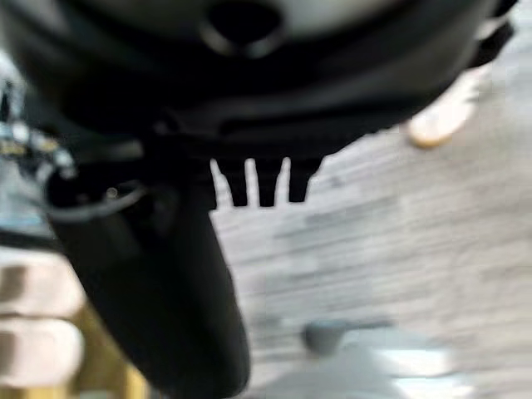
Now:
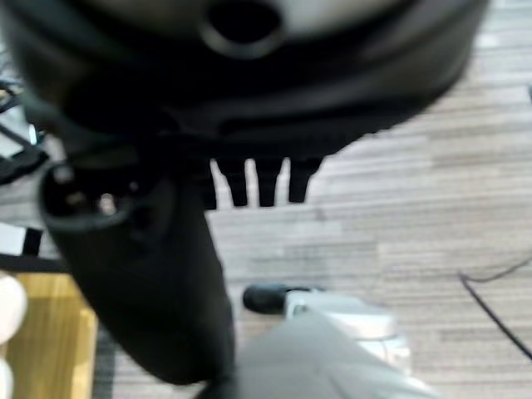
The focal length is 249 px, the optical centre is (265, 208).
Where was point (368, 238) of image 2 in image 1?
[387, 197]
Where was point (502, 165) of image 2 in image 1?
[516, 99]
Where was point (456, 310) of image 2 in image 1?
[496, 251]
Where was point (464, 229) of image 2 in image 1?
[487, 169]
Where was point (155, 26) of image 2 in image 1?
on the gripper
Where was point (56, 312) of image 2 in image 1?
hidden
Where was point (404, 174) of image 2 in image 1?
[413, 129]
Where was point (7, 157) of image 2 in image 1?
hidden
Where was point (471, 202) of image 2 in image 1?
[490, 141]
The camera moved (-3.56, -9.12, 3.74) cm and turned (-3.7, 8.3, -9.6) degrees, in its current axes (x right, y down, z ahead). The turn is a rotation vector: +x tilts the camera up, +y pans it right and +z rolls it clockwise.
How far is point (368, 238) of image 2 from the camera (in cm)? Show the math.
Match in image 1: (387, 197)
Lens distortion: small
Corrected for the turn = (387, 197) rotated by (3.7, -8.3, 9.6) degrees = (347, 198)
Disparity in y = 198 - 238 = -40 px
Pixels from centre = 198 - 208 = -10 px
Depth = (focal length * move down - pixels from centre * move ahead) / disparity = (249 * (-9.12) - (-10) * 3.74) / (-40) = (-2270.88 - (-37.4)) / (-40) = -2233.48 / (-40) = 55.8 cm
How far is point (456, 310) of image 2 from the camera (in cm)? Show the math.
Match in image 1: (496, 251)
Lens distortion: small
Corrected for the turn = (496, 251) rotated by (3.7, -8.3, 9.6) degrees = (427, 261)
Disparity in y = 261 - 310 = -49 px
Pixels from centre = 261 - 208 = 53 px
Depth = (focal length * move down - pixels from centre * move ahead) / disparity = (249 * (-9.12) - 53 * 3.74) / (-49) = (-2270.88 - 198.22) / (-49) = -2469.1 / (-49) = 50.4 cm
